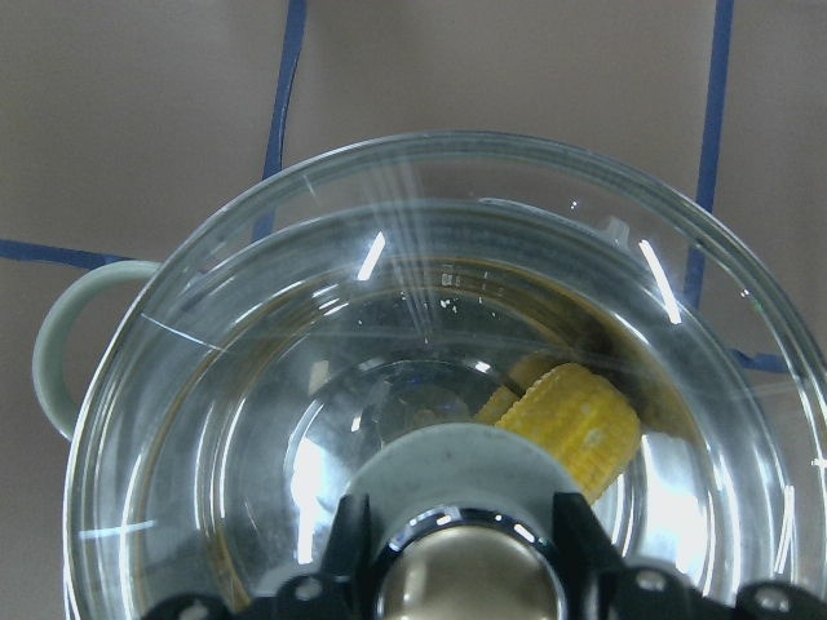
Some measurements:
How far would the fingers have to move in a straight line to touch the lid near [388, 299]? Reply in plain English.
=> Close to 10.6 centimeters.
what in-plane offset gets the end effector aligned with the corn near [569, 413] in the wrist cam view
Reply in plain English.
=> 5.0 centimeters to the right and 0.7 centimeters up in the gripper's frame.
from the fingertips, is the pot handle near [57, 342] under 20 centimeters away
Return a boolean.
=> true
Would the corn near [569, 413] remain out ahead of the end effector after it moves 15 centimeters forward? Return a boolean.
=> false
